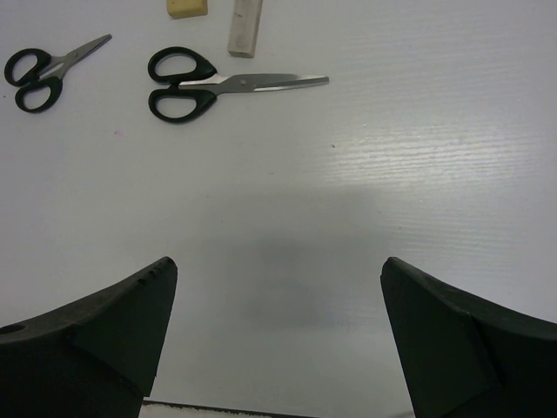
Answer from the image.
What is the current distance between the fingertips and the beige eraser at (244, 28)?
216 mm
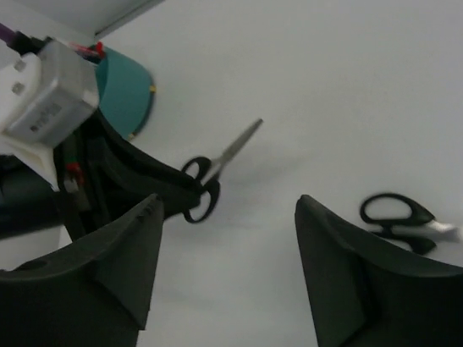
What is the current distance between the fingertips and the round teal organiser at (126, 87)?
416 mm
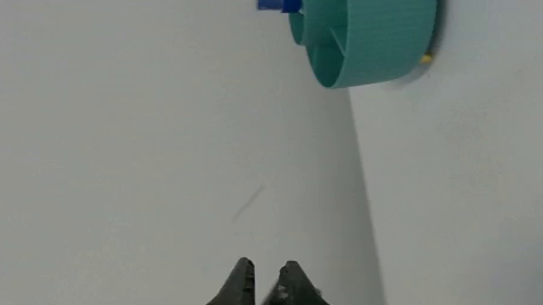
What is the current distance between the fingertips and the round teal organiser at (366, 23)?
293 mm
